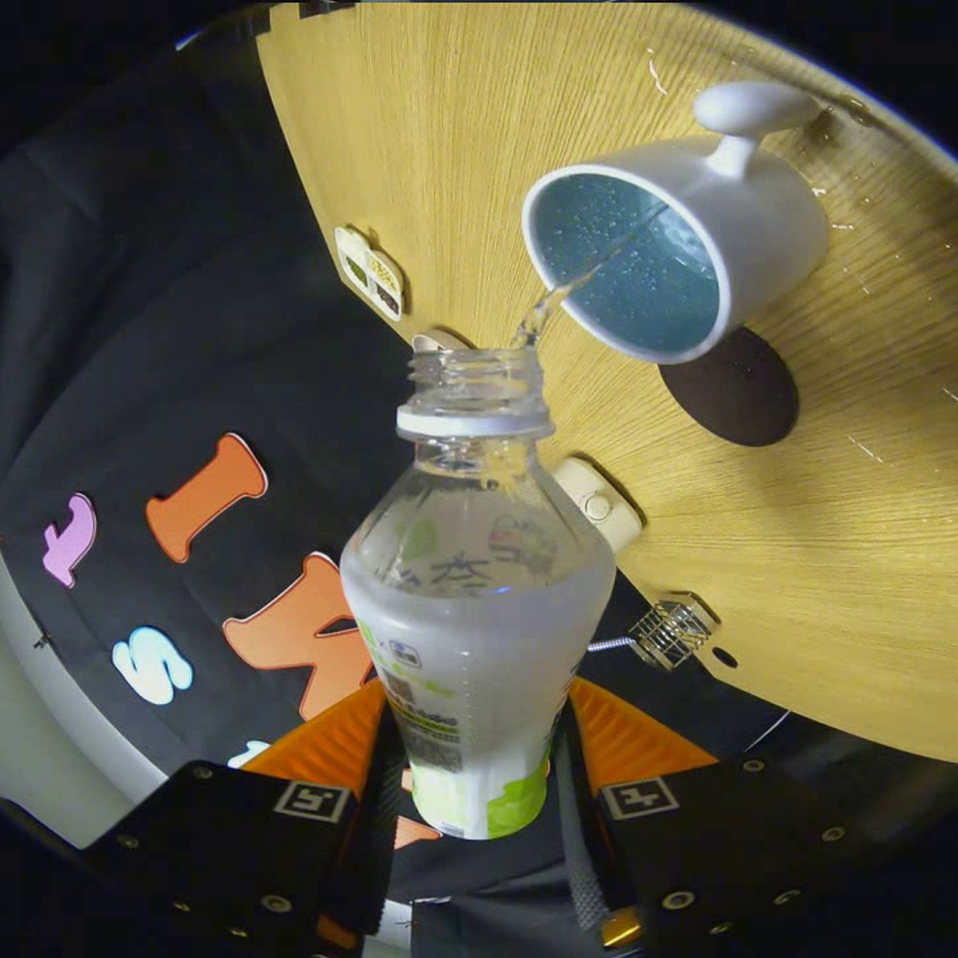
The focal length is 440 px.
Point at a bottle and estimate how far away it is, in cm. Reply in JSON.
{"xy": [478, 626], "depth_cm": 7.5}
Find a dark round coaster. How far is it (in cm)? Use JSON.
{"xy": [731, 386], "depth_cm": 21.6}
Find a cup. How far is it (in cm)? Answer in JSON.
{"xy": [680, 233], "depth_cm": 14.9}
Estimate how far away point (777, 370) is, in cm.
17.8
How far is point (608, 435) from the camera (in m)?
0.375
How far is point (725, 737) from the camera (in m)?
0.667
